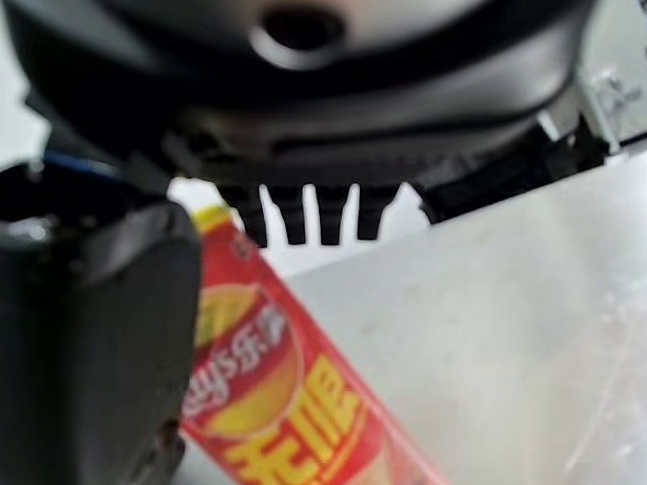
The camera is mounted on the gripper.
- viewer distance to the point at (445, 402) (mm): 231
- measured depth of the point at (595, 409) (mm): 159
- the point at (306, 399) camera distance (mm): 105
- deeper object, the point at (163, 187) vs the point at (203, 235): point at (203, 235)
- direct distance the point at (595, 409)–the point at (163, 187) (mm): 220
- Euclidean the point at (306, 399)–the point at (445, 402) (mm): 172
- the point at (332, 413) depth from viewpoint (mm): 107
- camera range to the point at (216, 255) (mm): 106
